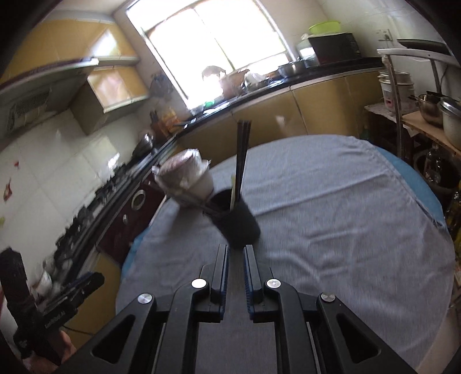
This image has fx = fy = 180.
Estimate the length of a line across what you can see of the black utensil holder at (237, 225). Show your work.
Physical span ≈ 12.4 cm
Edges: (215, 194), (252, 244)
Span in the image = √((252 − 215)² + (244 − 194)²) = 62 px
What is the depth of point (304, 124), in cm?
105.9
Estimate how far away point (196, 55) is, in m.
1.250
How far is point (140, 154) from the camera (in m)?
1.380
